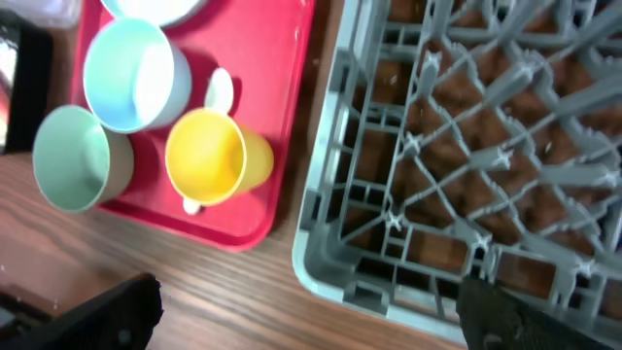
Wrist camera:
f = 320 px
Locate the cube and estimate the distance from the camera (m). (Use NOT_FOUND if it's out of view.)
NOT_FOUND
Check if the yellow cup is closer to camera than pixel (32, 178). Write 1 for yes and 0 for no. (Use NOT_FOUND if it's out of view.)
1
